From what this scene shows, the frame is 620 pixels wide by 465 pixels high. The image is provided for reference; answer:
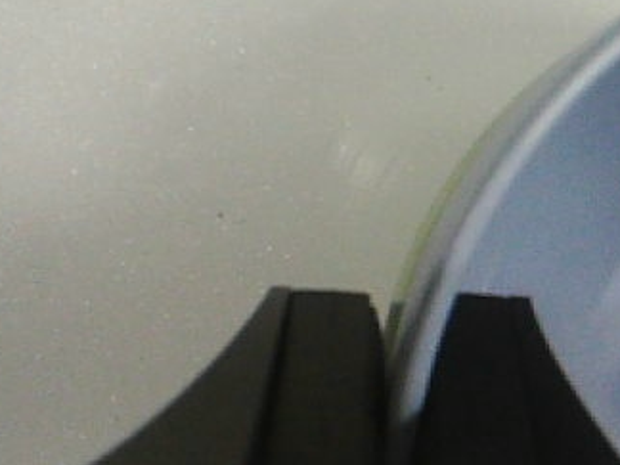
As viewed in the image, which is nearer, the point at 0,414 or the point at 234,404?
the point at 234,404

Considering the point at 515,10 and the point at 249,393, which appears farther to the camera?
the point at 515,10

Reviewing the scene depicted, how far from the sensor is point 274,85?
18.8 cm

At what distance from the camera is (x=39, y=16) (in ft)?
0.606

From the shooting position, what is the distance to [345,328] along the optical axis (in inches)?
4.28

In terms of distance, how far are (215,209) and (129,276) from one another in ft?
0.070

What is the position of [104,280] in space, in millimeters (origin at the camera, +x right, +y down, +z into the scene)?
(-40, 9, 192)

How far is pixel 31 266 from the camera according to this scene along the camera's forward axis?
191 millimetres

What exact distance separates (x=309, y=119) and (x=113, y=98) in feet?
0.125

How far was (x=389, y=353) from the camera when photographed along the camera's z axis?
4.24 inches

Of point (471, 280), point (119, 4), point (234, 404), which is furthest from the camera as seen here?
point (119, 4)

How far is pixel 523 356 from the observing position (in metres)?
0.101

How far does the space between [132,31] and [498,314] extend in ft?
0.351

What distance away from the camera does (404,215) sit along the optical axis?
191mm

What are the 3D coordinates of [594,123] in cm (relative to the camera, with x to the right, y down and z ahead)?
(4.1, -1.5, 13.0)

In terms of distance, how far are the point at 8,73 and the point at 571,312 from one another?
11.5 centimetres

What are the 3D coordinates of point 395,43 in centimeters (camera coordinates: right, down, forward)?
(1.7, -3.8, 18.7)

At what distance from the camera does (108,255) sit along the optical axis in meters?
0.191

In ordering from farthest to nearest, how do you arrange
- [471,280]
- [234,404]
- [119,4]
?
[119,4] → [471,280] → [234,404]

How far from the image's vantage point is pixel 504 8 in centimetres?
18.8

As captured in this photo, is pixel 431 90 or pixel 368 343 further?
pixel 431 90

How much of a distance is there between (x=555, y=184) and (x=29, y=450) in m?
0.119

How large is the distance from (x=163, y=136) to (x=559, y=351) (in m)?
0.087
